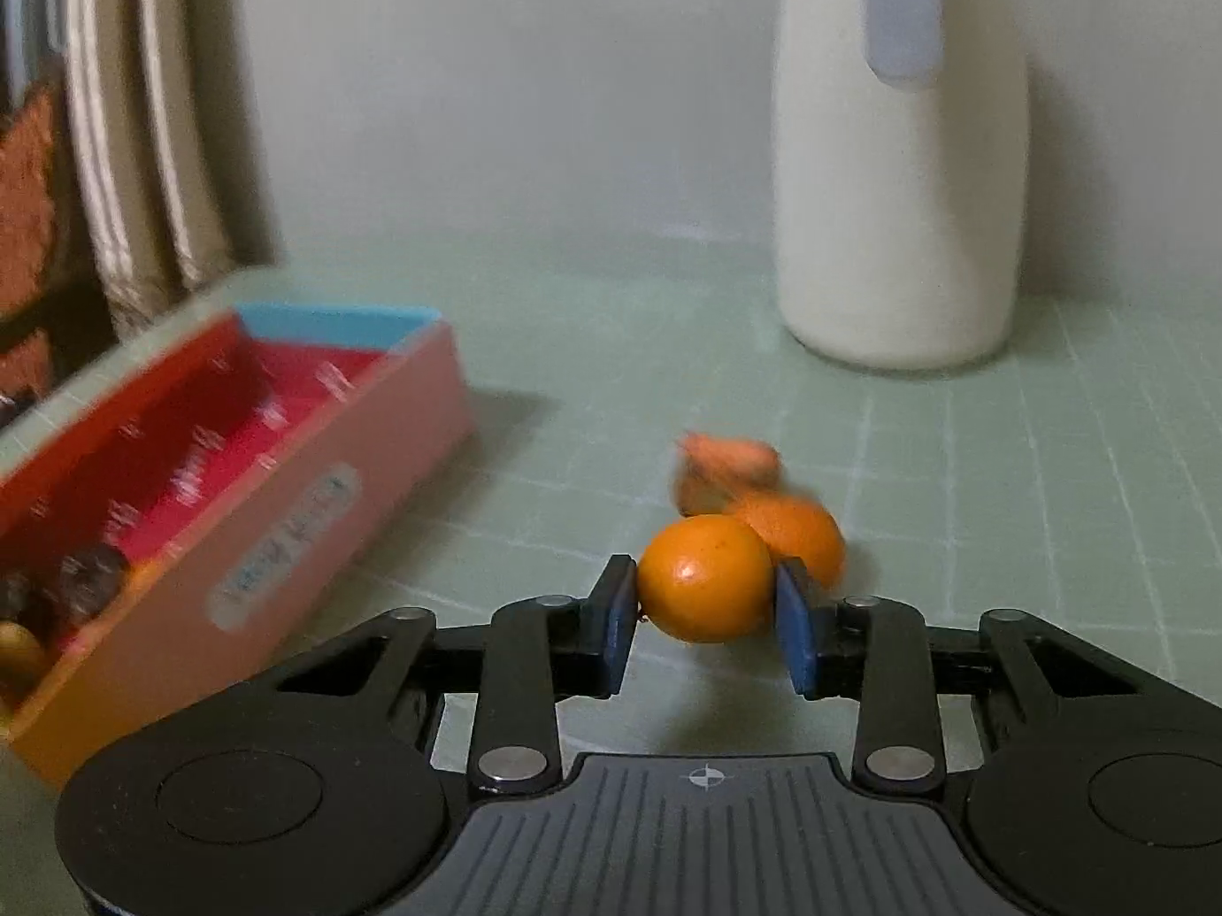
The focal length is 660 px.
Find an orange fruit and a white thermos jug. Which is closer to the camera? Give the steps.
Orange fruit: pixel (705, 574), depth: about 12.4 cm
White thermos jug: pixel (902, 71), depth: about 19.5 cm
Depths: 12.4 < 19.5
Closer: orange fruit
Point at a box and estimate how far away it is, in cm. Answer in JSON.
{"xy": [199, 479], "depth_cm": 25.9}
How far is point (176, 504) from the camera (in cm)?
24.4
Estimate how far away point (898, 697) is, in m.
0.069
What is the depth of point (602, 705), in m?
0.168
